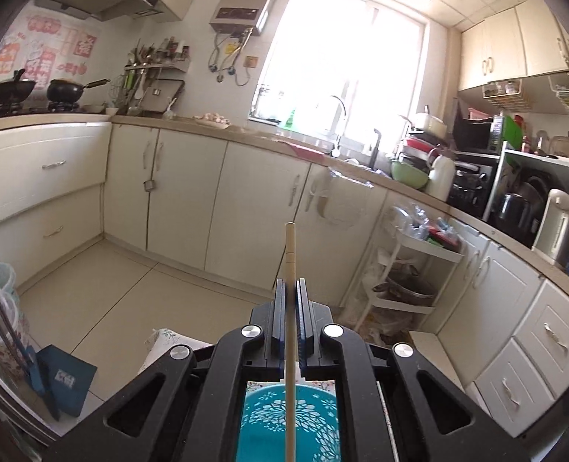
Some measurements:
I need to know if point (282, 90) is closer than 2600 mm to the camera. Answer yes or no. yes
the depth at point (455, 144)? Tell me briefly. Depth: 1090 mm.
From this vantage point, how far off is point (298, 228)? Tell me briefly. It's roughly 1020 mm from the lens.
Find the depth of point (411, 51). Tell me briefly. 1138 mm.
